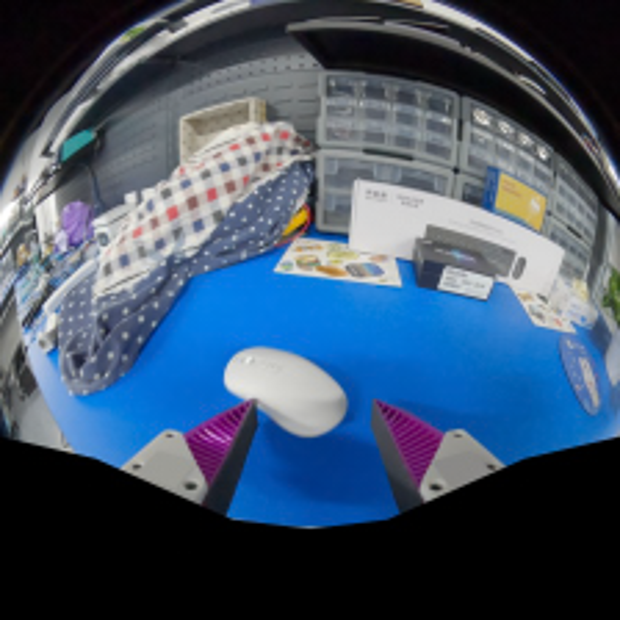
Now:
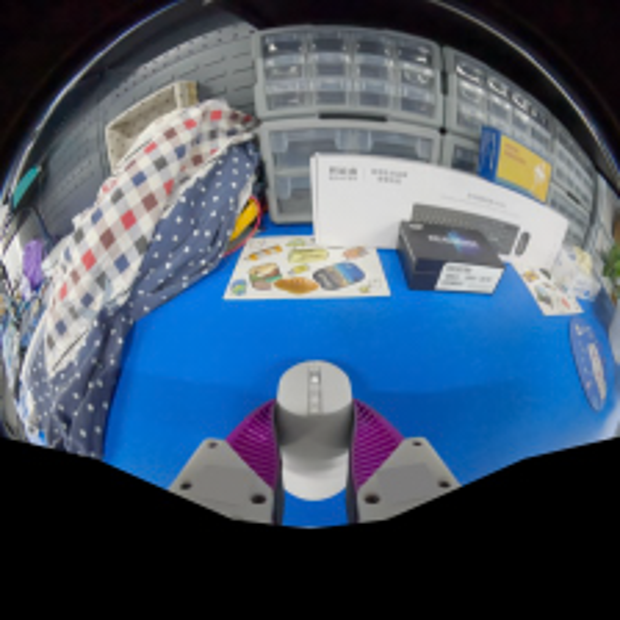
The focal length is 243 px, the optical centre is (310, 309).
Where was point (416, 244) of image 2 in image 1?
[425, 253]
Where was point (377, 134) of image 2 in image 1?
[405, 169]
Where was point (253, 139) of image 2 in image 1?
[311, 161]
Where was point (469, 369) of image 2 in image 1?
[459, 342]
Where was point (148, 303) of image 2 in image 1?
[209, 263]
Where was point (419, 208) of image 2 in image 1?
[431, 229]
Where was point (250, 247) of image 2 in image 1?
[297, 243]
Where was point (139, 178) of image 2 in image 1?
[225, 167]
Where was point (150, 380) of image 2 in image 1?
[203, 313]
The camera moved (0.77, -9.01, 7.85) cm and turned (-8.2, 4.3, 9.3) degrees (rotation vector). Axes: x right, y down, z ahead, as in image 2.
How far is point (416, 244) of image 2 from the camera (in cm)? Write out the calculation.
Match in image 1: (425, 253)
Lens distortion: too large to triangulate
Estimated depth ≈ 27.2 cm
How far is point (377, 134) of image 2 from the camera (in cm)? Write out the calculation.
Match in image 1: (405, 169)
Lens distortion: too large to triangulate
Estimated depth ≈ 27.7 cm
